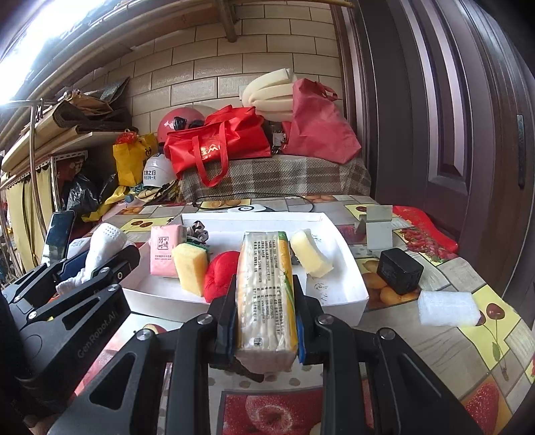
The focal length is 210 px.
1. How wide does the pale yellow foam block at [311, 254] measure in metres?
0.03 m
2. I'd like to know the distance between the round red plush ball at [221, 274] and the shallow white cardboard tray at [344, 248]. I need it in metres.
0.17 m
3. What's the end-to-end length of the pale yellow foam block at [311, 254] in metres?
0.07 m
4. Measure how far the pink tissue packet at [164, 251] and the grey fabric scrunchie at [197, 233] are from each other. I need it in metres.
0.06 m
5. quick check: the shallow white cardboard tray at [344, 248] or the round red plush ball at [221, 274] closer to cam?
The round red plush ball
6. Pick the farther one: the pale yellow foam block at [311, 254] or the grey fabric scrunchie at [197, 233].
The grey fabric scrunchie
